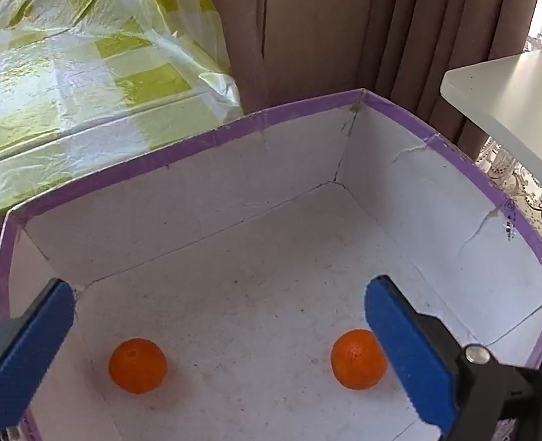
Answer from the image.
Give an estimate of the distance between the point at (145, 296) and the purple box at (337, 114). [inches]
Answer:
Straight line: 8.8 inches.
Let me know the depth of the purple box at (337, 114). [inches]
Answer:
11.5 inches.
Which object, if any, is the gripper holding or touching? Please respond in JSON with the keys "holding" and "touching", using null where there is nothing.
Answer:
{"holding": null, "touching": null}
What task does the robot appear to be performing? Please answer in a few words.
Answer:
Picking or placing orange balls
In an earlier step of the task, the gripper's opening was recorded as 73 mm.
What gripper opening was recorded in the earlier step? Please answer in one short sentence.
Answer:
The recorded gripper opening was 73 mm.
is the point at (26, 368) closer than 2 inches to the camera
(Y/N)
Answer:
N.
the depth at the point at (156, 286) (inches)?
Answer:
I'd say 11.2 inches.
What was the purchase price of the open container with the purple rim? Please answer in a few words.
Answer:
Cannot be determined from the photo
